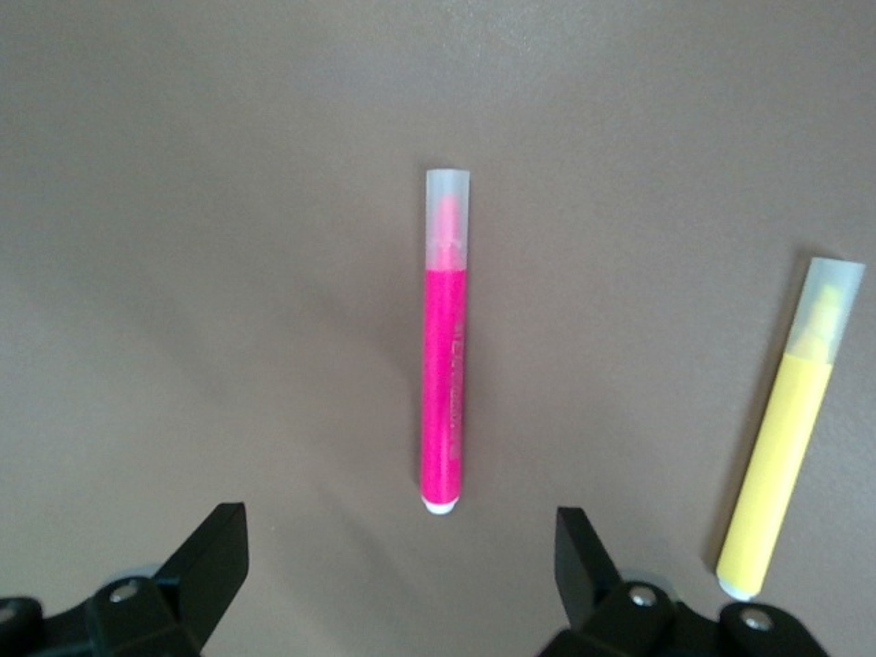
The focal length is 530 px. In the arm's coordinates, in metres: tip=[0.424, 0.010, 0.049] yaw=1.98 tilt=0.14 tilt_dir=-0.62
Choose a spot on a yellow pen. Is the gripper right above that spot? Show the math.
Yellow pen: at (787, 453)
Spot straight below the gripper: (426, 462)
Gap right in the picture ≈ 0.132 m
Gap up in the picture ≈ 0.008 m
Picture right, in the arm's axes = (cos(yaw), sin(yaw)) = (cos(1.98), sin(1.98)) = (-0.398, 0.917)
Picture up, in the arm's axes = (-sin(yaw), cos(yaw)) = (-0.917, -0.398)
Move = gap right * picture right + gap up * picture up = 0.132 * (-0.398, 0.917) + 0.008 * (-0.917, -0.398) = (-0.060, 0.118) m
Target = tip + move = (0.424, 0.010) + (-0.060, 0.118) = (0.364, 0.128) m
Length of the move = sqrt((-0.060)^2 + 0.118^2) = 0.132 m
Lined up (within 0.02 m)? 0.132 >= 0.02, so no
